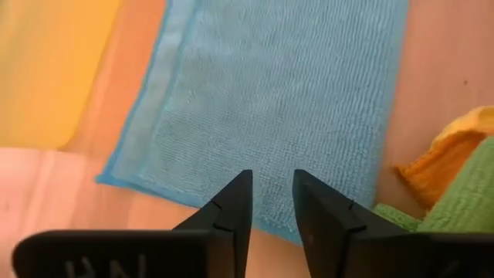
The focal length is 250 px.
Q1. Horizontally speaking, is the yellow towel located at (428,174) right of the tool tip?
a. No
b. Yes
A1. b. Yes

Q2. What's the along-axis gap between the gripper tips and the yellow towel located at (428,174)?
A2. 6 mm

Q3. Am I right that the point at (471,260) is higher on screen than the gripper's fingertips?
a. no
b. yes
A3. a. no

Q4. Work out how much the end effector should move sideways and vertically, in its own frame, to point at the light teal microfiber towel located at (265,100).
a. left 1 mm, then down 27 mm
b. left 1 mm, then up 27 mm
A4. b. left 1 mm, then up 27 mm

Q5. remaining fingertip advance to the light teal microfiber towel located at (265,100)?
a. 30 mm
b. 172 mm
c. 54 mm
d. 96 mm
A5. c. 54 mm

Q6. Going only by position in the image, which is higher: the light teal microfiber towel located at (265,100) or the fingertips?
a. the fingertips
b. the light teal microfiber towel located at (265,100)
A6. b. the light teal microfiber towel located at (265,100)

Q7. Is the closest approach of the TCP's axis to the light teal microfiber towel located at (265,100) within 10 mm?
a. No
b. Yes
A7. a. No

